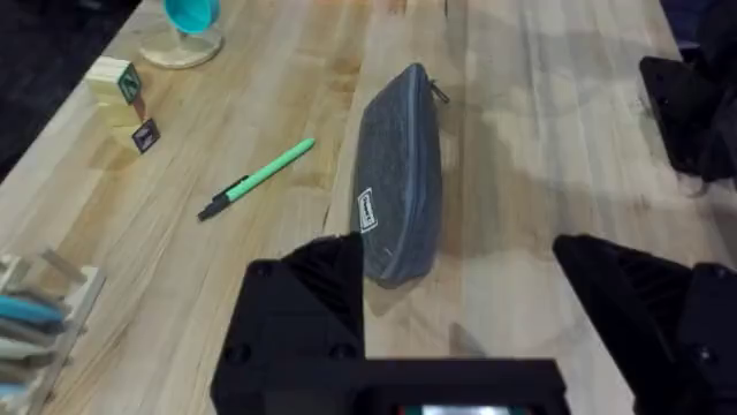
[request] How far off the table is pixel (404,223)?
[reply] 73 mm.
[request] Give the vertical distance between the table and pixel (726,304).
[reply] 268 mm.
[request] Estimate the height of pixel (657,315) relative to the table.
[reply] 263 mm.
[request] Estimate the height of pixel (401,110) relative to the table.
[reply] 89 mm.
